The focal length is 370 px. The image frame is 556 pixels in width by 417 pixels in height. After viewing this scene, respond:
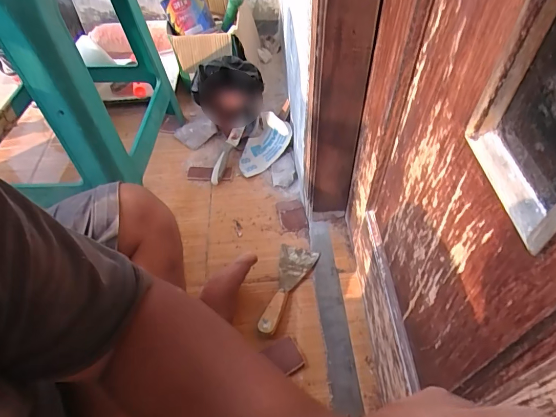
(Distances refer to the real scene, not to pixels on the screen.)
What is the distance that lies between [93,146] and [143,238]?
7.71 inches

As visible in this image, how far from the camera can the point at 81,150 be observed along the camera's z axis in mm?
554

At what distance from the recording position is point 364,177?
1.827 feet

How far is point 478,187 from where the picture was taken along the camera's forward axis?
25.9 centimetres

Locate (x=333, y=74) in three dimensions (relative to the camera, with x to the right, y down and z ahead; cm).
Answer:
(7.2, -17.4, 47.8)

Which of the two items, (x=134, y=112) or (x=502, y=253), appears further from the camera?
(x=134, y=112)

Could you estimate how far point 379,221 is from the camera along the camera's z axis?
0.501m

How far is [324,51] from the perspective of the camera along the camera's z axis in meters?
0.447

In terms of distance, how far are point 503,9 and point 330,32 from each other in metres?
0.241

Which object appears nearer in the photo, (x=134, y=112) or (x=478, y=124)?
(x=478, y=124)

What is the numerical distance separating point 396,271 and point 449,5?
281 mm

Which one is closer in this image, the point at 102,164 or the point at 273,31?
the point at 102,164

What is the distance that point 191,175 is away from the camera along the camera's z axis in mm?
802

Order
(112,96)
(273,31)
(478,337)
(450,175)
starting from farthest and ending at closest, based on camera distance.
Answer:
(273,31)
(112,96)
(450,175)
(478,337)

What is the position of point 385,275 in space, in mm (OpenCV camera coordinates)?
(137, 85, 484)

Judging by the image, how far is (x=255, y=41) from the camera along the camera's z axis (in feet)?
3.276

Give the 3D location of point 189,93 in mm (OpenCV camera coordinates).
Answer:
(-228, -296, 949)

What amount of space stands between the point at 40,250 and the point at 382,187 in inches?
14.82

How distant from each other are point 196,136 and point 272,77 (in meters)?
0.306

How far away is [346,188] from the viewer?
0.636 metres

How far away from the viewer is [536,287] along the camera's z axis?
0.679 feet

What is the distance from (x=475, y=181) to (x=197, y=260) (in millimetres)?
519

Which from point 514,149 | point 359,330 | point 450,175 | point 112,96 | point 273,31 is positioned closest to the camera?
point 514,149
